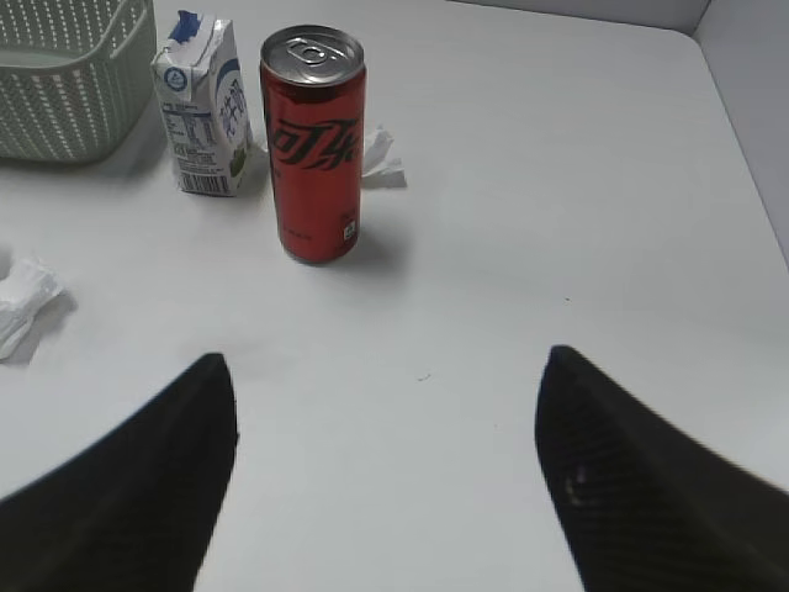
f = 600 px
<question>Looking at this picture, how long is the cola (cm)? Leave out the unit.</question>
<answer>15.0</answer>
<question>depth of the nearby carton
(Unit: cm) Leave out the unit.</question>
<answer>37.7</answer>
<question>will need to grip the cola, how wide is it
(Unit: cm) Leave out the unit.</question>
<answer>5.4</answer>
